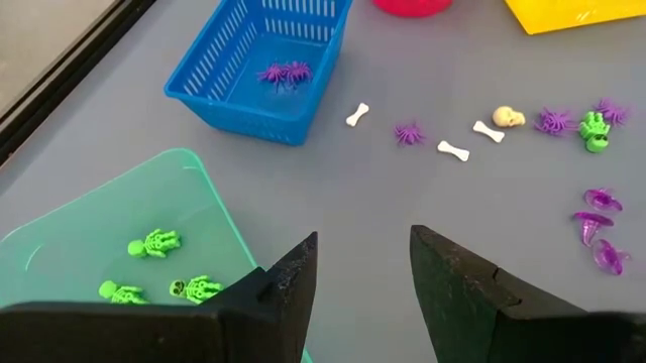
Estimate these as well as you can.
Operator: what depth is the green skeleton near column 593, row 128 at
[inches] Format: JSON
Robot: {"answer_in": 10.2}
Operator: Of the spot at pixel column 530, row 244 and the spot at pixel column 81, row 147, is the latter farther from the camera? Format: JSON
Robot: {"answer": true}
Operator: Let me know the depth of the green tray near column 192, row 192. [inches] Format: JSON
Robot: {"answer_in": 9.6}
